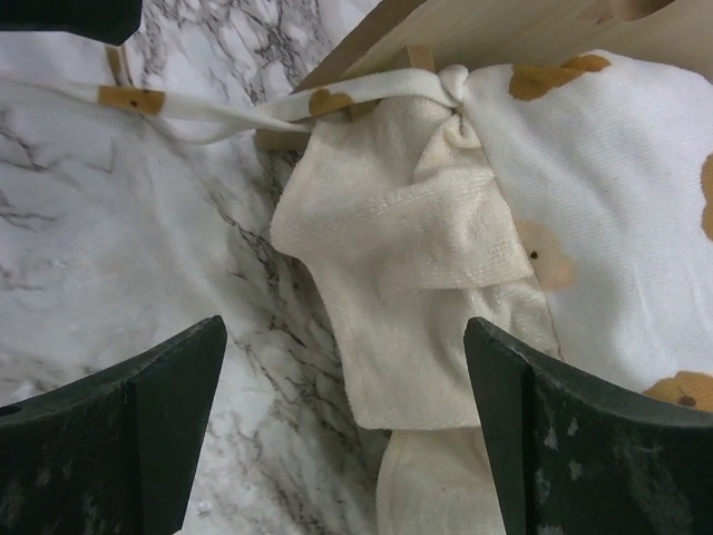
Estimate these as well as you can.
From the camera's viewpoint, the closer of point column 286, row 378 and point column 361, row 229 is point column 361, row 229.
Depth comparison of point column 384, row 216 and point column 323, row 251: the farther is point column 323, row 251.
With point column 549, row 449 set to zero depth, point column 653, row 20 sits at 12 centimetres.
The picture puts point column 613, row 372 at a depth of 16 centimetres.
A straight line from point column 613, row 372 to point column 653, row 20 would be 17 centimetres long.
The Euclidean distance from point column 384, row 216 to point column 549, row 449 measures 11 centimetres.
